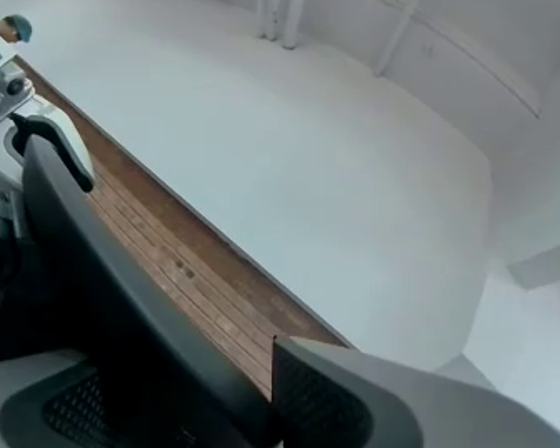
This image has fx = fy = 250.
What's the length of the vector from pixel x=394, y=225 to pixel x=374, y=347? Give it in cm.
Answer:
About 58.6 cm apart.
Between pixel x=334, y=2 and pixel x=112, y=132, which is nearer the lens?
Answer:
Looks like pixel x=112, y=132.
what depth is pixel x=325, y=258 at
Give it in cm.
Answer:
It's about 115.9 cm away.
